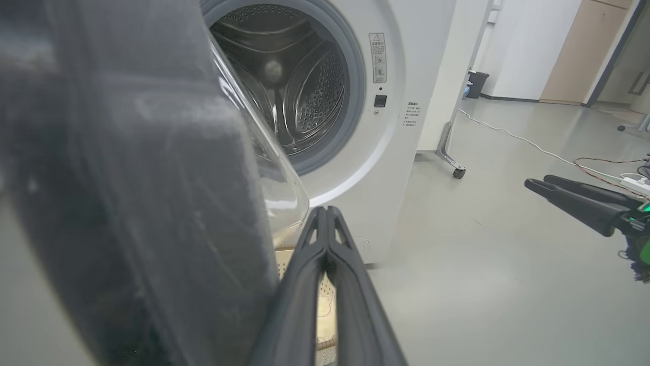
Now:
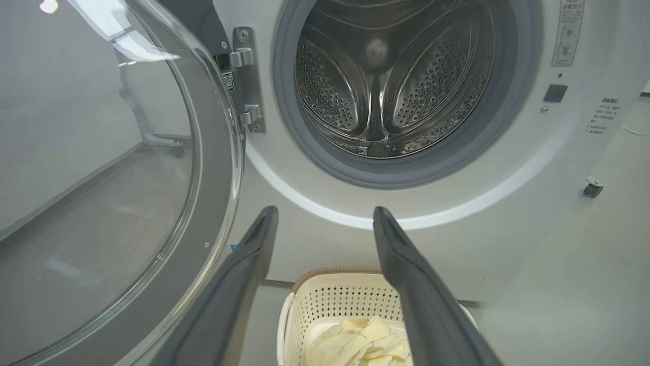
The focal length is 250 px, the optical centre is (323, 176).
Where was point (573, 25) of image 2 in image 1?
[381, 55]
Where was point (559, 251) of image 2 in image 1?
[434, 219]
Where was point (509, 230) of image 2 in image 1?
[375, 200]
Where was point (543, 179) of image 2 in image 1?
[386, 160]
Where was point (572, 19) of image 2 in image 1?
[379, 52]
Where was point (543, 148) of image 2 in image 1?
[382, 138]
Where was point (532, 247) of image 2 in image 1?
[394, 212]
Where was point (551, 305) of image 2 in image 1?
[425, 259]
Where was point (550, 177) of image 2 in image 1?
[390, 158]
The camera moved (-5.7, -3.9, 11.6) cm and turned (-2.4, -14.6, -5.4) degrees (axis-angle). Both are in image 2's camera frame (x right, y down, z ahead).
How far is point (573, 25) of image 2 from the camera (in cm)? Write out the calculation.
Same point in image 1: (381, 55)
Lens distortion: too large to triangulate
Depth ~ 26.0 cm
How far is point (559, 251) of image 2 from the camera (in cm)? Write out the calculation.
Same point in image 1: (434, 219)
Lens distortion: too large to triangulate
Depth ~ 68.6 cm
